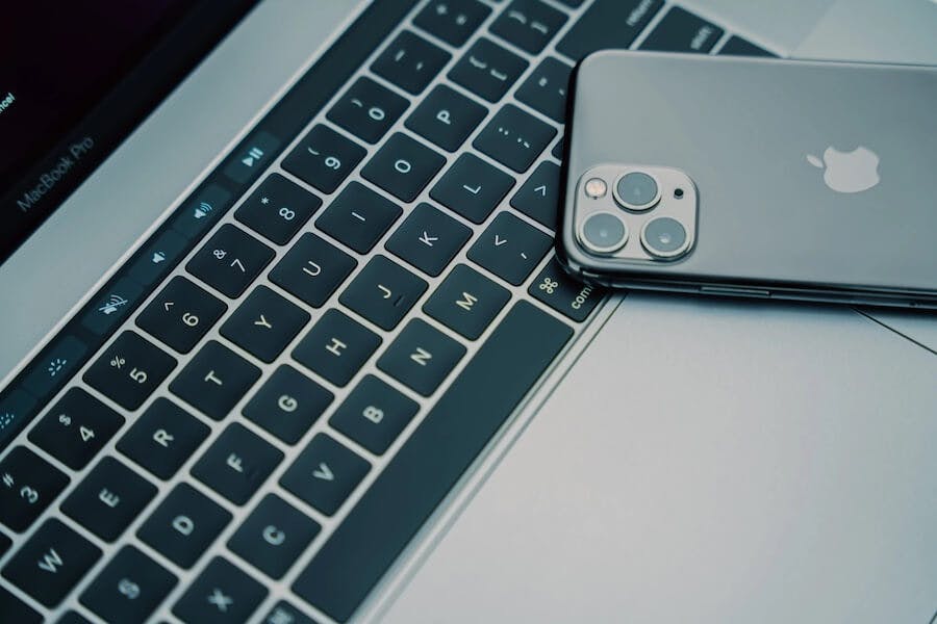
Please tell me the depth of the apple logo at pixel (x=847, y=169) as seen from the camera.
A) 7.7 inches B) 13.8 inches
B
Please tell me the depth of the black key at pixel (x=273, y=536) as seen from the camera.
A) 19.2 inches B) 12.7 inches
B
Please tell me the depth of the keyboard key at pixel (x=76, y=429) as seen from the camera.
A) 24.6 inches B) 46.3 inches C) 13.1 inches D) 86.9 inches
C
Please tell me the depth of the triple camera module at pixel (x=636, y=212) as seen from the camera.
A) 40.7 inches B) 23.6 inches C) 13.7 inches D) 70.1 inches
C
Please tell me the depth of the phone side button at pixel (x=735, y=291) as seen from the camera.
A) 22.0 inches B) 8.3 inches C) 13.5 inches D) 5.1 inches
C
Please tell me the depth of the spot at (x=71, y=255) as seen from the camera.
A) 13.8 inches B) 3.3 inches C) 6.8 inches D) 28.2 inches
A
